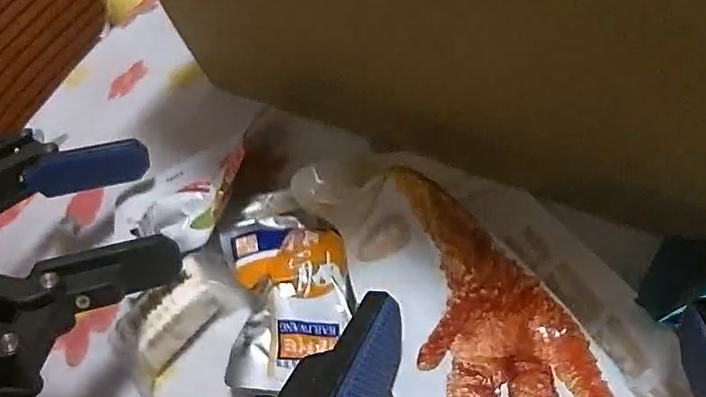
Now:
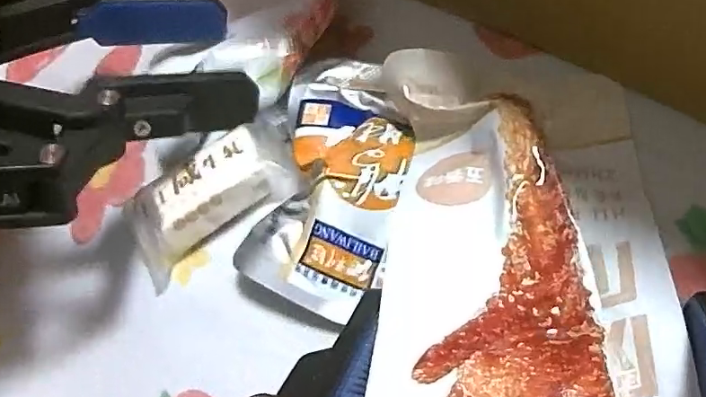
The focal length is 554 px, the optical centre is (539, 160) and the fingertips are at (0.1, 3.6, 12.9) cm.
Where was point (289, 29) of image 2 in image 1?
[222, 168]
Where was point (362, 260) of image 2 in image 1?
[325, 338]
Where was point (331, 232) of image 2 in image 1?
[293, 325]
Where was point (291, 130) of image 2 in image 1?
[231, 263]
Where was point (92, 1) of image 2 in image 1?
[36, 160]
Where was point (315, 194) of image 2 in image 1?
[270, 302]
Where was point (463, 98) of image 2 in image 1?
[360, 184]
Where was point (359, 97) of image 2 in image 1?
[275, 221]
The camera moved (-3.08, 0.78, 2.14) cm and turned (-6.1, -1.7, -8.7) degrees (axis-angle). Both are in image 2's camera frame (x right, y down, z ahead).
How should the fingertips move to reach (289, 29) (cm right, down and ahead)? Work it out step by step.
In image 1: (222, 168)
Lens distortion: too large to triangulate
Depth by eye ≈ 16.9 cm
Right of the camera ≈ -8.4 cm
Down from the camera ≈ -4.4 cm
From the fingertips = (right, down, depth) − fingertips = (-8.4, -4.4, 16.9) − (0.1, 3.6, 12.9) = (-8.5, -8.0, 4.0) cm
If I closed now, would that point be between the fingertips? no
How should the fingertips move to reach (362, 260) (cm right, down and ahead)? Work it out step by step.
In image 1: (325, 338)
Lens distortion: too large to triangulate
Depth by eye ≈ 12.7 cm
Right of the camera ≈ -4.3 cm
Down from the camera ≈ 2.4 cm
From the fingertips = (right, down, depth) − fingertips = (-4.3, 2.4, 12.7) − (0.1, 3.6, 12.9) = (-4.4, -1.2, -0.2) cm
If I closed now, would that point be between the fingertips? maybe
